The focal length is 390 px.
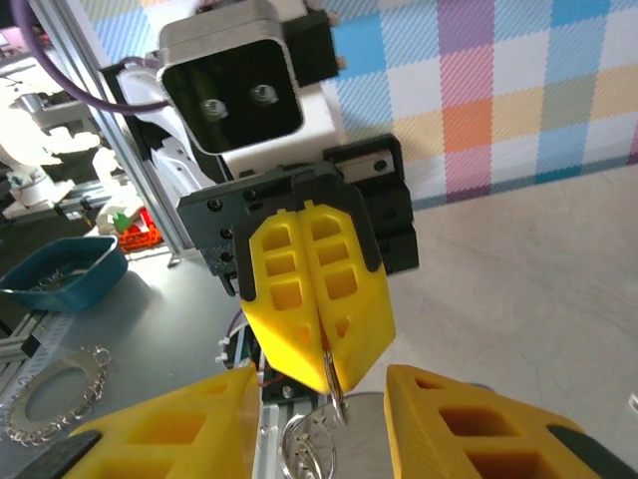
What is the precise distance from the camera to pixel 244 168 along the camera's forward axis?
180mm

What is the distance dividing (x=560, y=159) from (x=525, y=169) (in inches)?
2.61

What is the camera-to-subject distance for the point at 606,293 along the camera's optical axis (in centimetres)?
49.5

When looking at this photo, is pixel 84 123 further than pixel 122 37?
Yes

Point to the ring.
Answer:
(334, 394)

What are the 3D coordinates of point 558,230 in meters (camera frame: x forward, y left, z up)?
(0.609, -0.383, 0.017)

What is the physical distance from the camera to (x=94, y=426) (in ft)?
0.22

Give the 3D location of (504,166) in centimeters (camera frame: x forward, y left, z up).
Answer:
(75.7, -37.0, 14.5)

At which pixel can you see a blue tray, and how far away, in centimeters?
[55,269], 87.0 centimeters

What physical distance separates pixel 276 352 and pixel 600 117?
82.7 cm

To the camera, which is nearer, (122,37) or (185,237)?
(122,37)

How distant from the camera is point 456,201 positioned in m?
0.80

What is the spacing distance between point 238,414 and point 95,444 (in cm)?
2.4

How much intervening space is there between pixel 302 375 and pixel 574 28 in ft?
2.46

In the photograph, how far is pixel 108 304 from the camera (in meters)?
0.73

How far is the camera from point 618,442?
36.4 cm

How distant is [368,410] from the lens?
0.45 meters

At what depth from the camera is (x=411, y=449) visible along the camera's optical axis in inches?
2.75

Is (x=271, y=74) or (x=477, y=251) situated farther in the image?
(x=477, y=251)
